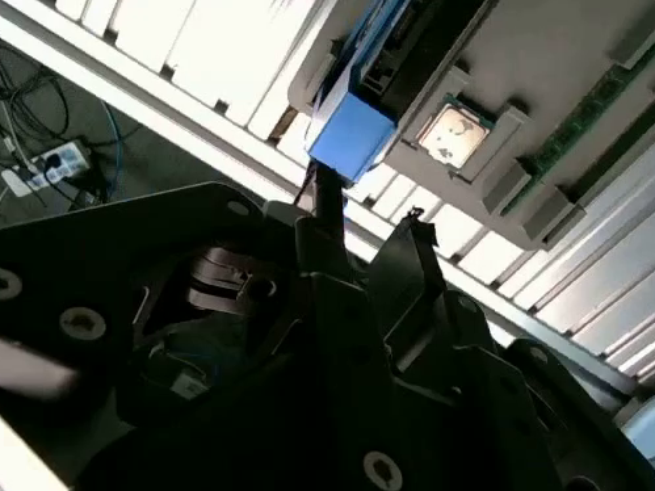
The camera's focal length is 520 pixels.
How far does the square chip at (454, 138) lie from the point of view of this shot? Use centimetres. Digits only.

32.2

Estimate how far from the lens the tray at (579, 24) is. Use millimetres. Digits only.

299

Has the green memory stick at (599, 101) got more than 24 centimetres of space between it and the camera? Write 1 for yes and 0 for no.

1

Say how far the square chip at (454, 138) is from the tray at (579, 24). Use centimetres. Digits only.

9.2

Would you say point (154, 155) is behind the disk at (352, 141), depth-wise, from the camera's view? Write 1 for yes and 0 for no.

1

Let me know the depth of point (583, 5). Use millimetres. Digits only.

294

